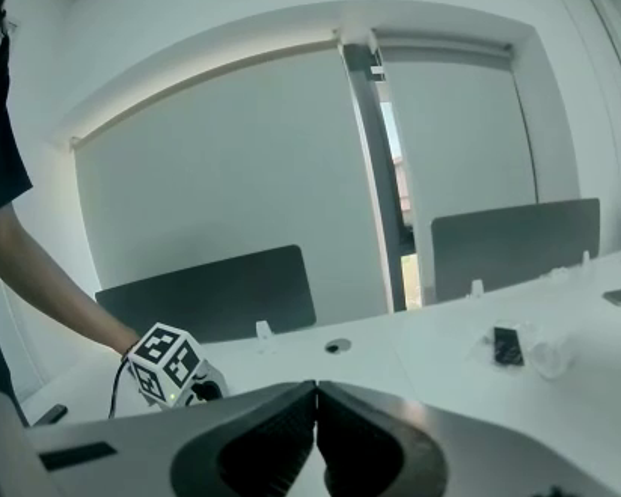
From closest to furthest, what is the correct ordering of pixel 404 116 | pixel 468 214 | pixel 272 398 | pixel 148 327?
pixel 272 398 → pixel 468 214 → pixel 148 327 → pixel 404 116

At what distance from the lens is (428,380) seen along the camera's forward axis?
33.6cm

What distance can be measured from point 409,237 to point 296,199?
1.544ft

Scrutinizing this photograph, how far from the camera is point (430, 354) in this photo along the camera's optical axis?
40.3 centimetres

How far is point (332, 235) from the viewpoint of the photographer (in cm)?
78.4

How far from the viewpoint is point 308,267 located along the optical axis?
79.6cm

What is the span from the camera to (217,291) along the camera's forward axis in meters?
0.635

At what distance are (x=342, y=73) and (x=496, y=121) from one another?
2.252 ft

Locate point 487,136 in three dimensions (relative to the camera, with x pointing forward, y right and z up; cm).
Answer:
(76.1, 73.4, 48.6)

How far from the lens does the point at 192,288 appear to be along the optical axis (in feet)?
2.108

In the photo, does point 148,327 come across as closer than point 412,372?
No

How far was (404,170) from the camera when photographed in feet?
2.693

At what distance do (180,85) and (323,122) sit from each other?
62.6 centimetres

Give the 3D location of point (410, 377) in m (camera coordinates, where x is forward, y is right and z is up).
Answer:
(0.357, 0.184, -0.235)

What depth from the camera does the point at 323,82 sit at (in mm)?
739

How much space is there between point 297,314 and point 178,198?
24.80 inches

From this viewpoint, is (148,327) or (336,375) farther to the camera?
(148,327)

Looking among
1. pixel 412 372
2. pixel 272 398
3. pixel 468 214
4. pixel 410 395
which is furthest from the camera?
pixel 468 214

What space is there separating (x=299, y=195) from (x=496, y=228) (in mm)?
633

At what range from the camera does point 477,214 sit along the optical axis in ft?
1.810

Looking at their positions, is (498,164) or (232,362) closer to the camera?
(232,362)

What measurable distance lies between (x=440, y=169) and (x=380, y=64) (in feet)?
1.679

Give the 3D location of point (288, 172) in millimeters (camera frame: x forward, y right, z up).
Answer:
(771, -76, 264)
